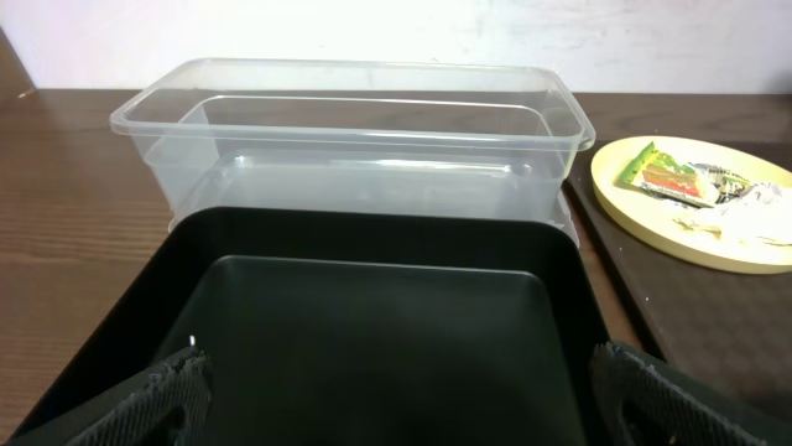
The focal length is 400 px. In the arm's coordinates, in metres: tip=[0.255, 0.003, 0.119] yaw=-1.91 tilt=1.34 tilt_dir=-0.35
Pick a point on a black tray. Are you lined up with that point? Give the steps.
Black tray: pixel (394, 330)
Where the gripper would land, going straight down: below the picture
Offset right in the picture ≈ 0.002 m
Offset up in the picture ≈ 0.103 m
Picture right, in the arm's axes = (cos(yaw), sin(yaw)) = (cos(-1.91), sin(-1.91)) = (-0.333, -0.943)
Picture up, in the arm's axes = (-sin(yaw), cos(yaw)) = (0.943, -0.333)
Move = offset right × picture right + offset up × picture up = 0.002 × (-0.333, -0.943) + 0.103 × (0.943, -0.333) = (0.096, -0.036) m
Target = tip + move = (0.255, 0.003) + (0.096, -0.036) = (0.351, -0.033) m
Distance to move = √(0.096² + (-0.036)²) = 0.103 m
Lined up (within 0.02 m)? 0.103 ≥ 0.02, so no
